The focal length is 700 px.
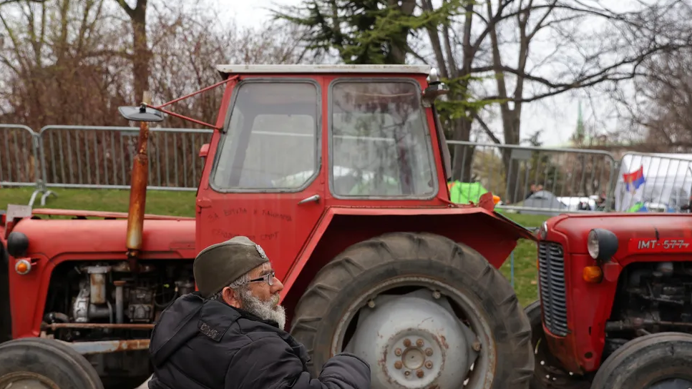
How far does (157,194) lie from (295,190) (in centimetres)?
669

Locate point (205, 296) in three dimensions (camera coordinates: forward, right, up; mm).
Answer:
(2348, -476, -344)

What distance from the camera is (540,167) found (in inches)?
399

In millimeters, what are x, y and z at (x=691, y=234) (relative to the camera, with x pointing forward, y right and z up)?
(4215, 2036, -233)

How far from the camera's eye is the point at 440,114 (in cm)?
1283

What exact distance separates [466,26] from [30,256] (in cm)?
1953

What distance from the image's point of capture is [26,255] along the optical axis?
4550 mm

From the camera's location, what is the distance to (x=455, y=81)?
13193 mm

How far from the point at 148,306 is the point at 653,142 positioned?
3237 centimetres

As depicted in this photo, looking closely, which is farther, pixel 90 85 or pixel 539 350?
pixel 90 85

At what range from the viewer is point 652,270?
14.2 feet

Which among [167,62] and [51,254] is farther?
[167,62]

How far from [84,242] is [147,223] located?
0.43m

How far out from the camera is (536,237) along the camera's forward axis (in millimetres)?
4529

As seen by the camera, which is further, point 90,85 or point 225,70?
point 90,85

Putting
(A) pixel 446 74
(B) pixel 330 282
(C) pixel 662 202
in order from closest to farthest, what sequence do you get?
(B) pixel 330 282 → (C) pixel 662 202 → (A) pixel 446 74

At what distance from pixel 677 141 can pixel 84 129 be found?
27.0 meters

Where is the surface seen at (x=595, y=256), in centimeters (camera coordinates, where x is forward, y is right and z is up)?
(412, 144, -36)

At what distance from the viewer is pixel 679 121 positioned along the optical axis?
2850 cm

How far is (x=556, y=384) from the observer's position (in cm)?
485

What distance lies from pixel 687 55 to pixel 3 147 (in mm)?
19575

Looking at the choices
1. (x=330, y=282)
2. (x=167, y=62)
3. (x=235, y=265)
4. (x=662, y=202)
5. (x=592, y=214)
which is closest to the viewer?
(x=235, y=265)

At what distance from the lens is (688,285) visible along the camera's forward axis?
4362 mm
